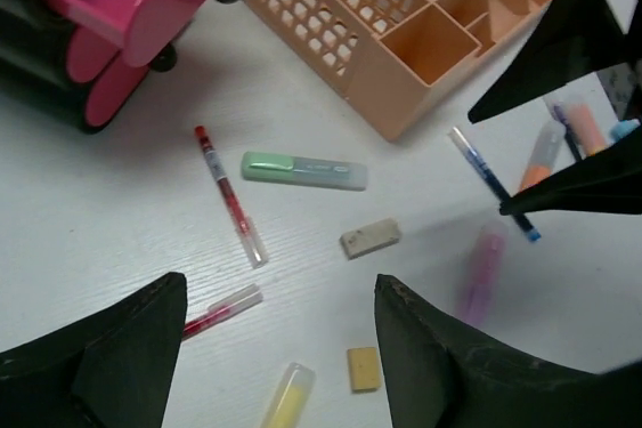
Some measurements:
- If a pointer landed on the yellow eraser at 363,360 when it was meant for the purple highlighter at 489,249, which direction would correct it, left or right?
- Right
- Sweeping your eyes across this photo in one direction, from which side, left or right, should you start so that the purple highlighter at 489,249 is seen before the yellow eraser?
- Right
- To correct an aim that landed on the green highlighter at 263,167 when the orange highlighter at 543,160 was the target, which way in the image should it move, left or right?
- Right
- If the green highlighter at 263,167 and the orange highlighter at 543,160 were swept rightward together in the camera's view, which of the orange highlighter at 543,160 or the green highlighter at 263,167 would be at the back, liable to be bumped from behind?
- The green highlighter
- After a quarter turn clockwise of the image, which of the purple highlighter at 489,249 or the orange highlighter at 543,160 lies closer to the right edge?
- The orange highlighter
